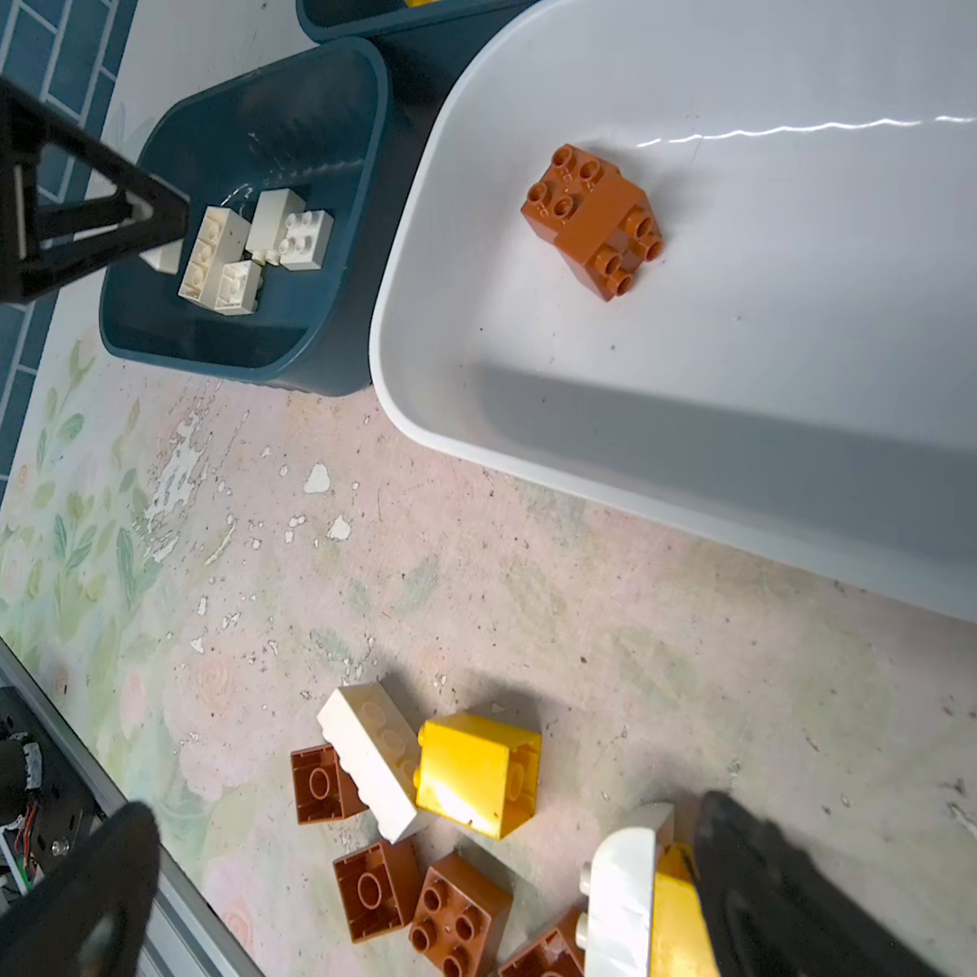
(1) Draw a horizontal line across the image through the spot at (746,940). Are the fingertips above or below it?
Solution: Above
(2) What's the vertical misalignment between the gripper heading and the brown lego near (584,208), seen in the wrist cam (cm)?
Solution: up: 8.9
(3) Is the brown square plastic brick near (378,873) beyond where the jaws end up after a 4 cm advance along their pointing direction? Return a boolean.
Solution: True
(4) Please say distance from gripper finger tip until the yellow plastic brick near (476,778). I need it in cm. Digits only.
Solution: 12.8
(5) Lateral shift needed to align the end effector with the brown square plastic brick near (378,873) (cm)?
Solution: left: 1.4
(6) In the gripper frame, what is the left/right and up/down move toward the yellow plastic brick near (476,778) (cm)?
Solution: right: 2.5 / down: 9.3
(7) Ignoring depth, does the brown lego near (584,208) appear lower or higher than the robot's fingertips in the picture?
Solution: Higher
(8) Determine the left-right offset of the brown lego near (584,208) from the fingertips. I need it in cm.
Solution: right: 7.0
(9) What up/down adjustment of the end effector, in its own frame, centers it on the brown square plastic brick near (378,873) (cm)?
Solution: down: 15.5
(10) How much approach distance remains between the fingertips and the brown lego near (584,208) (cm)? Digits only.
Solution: 18.2
